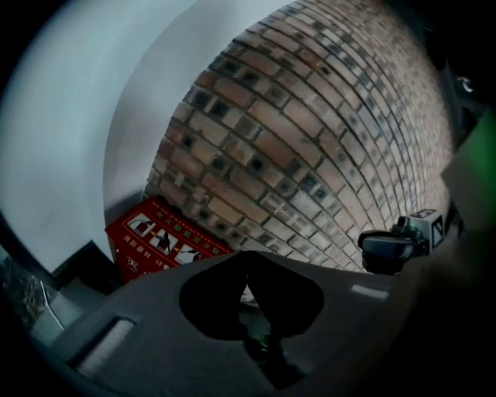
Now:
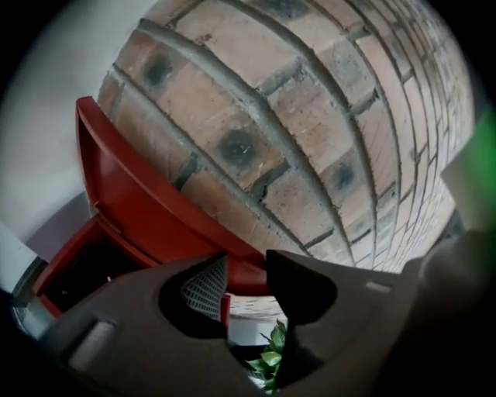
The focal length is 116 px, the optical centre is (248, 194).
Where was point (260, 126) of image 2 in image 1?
[222, 156]
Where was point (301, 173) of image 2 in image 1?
[239, 167]
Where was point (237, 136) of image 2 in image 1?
[216, 160]
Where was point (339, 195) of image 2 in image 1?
[260, 172]
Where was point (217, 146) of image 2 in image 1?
[211, 164]
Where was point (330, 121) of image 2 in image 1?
[243, 147]
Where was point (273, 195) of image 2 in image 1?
[232, 177]
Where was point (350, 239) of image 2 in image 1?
[287, 197]
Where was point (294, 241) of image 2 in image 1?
[250, 199]
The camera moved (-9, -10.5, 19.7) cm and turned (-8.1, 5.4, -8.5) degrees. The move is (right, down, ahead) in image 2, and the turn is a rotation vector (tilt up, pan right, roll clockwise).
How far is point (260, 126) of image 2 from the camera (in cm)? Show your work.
Match in image 1: (222, 156)
Lens distortion: too large to triangulate
Depth by eye ≈ 8.8 cm
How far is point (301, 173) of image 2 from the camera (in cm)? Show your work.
Match in image 1: (239, 167)
Lens distortion: small
With the camera's turn undone = (239, 167) rotated by (8.1, -5.4, 8.5) degrees = (233, 147)
Disparity in x = 233 - 301 = -68 px
Pixels from centre = 233 - 248 = -15 px
Depth = (focal length * move right - pixels from centre * move ahead) / disparity = (116 * (-9) - (-15) * 19.7) / (-68) = (-1044 - (-295.5)) / (-68) = -748.5 / (-68) = 11.0 cm
